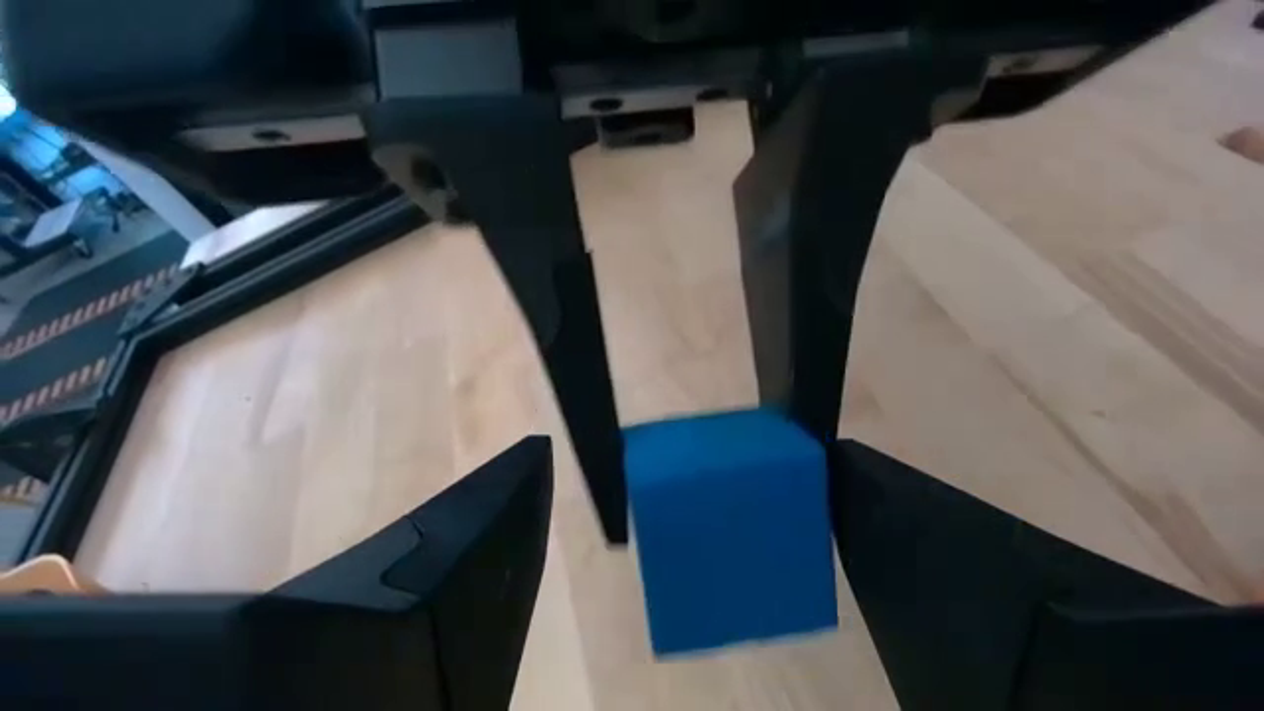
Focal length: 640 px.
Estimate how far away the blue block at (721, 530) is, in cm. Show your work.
Actual size ≈ 3.0 cm
Endpoints: (637, 542), (827, 516)
Apparent size = √((827 − 637)² + (542 − 516)²) = 192 px
Distance from the camera = focal length × actual size ÷ apparent size = 640 × 3.0 ÷ 192 = 10.0 cm
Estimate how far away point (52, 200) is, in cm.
364.7
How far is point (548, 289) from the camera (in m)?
0.11
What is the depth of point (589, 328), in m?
0.11
